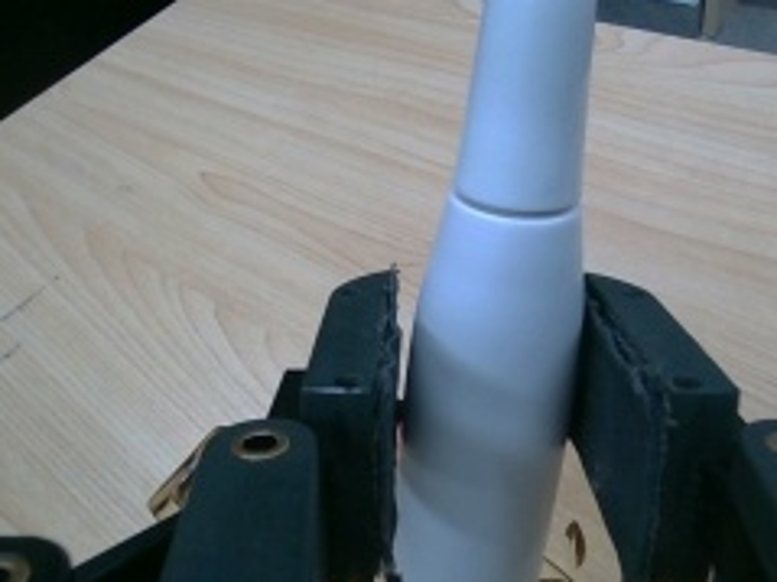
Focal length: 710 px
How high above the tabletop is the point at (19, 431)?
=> Its height is 0.0 cm.
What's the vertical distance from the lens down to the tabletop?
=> It's 19.9 cm up.
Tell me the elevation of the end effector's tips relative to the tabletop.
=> The drop is 10.8 cm.
